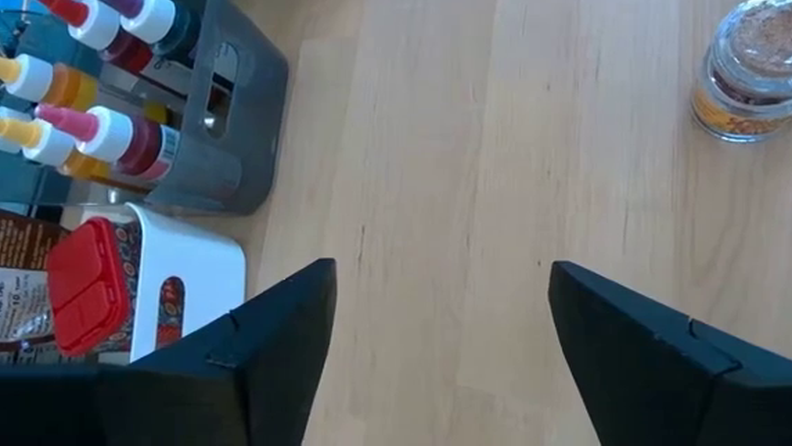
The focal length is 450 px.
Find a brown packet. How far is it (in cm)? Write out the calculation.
Location: (3, 240)
Endpoints: (10, 212), (10, 351)
Size in the image = 351 - 212 = 139 px
True size ≈ 7.7 cm
Distance = focal length · true size / size in the image = 450 · 7.7 / 139 = 24.9 cm
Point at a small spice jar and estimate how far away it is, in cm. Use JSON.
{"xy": [773, 60], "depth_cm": 15.3}
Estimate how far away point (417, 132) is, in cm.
26.9
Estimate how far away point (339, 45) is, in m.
0.31
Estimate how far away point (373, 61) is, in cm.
29.4
